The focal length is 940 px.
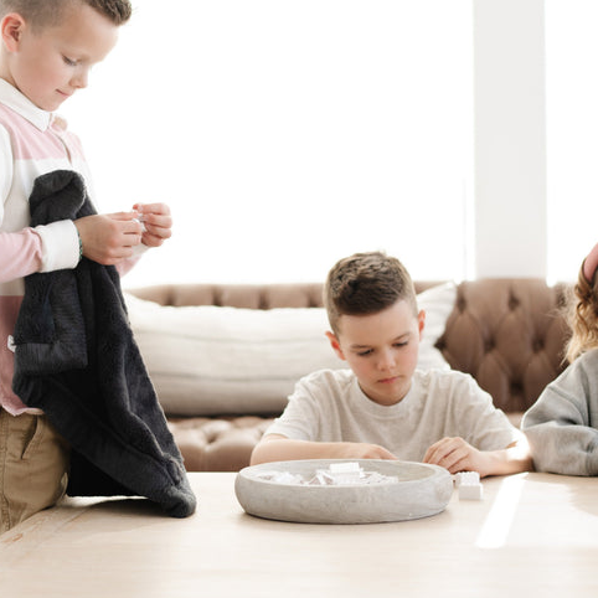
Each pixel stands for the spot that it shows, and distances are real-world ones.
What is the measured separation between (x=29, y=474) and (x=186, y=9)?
8.41 feet

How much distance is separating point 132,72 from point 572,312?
216 cm

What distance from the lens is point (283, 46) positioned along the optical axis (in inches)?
136

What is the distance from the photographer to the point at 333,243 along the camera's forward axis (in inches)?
135

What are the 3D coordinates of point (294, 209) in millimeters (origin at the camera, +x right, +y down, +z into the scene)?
(-16, -329, 3442)

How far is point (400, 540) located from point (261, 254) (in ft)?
8.10

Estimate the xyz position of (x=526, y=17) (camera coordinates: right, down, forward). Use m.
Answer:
(0.78, -0.96, 3.24)

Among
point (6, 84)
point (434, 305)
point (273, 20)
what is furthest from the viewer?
point (273, 20)

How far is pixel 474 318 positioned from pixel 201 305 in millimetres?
890

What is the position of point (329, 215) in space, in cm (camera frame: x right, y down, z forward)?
(11, -31, 343)

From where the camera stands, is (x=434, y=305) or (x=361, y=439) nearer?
(x=361, y=439)

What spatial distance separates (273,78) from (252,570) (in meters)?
2.76

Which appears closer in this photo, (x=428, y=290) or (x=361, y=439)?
(x=361, y=439)

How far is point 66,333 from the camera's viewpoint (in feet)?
3.89

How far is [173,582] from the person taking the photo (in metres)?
0.88

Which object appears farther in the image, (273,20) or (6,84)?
(273,20)

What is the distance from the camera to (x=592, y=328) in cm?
176

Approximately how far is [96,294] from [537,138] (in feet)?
7.66

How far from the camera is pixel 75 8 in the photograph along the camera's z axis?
1292mm

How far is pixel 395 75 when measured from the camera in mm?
3439

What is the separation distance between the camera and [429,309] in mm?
2933

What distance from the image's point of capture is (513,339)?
293cm

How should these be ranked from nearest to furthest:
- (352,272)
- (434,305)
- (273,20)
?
(352,272)
(434,305)
(273,20)
